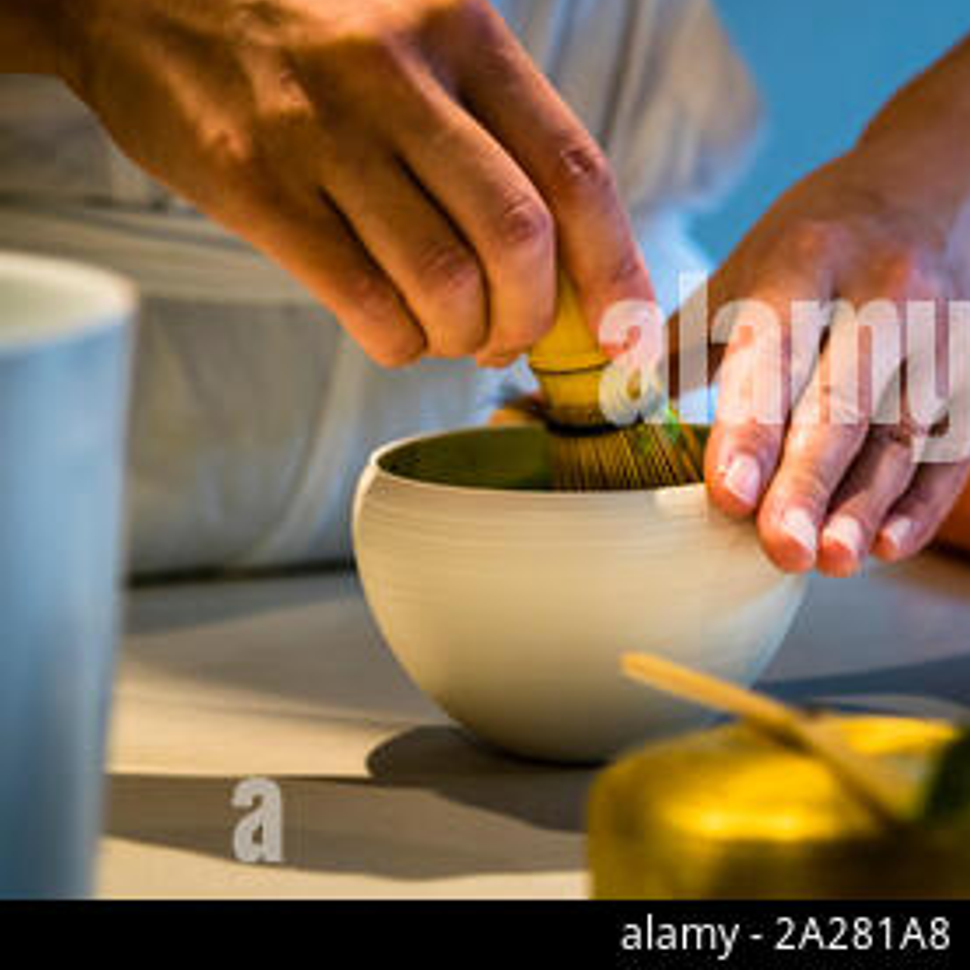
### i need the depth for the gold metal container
608 millimetres.

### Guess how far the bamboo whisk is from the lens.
849 millimetres.

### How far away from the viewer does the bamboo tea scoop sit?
633 millimetres.

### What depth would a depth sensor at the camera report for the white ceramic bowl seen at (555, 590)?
814 millimetres.

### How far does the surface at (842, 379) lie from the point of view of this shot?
916 millimetres.

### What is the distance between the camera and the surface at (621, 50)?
1216 millimetres.

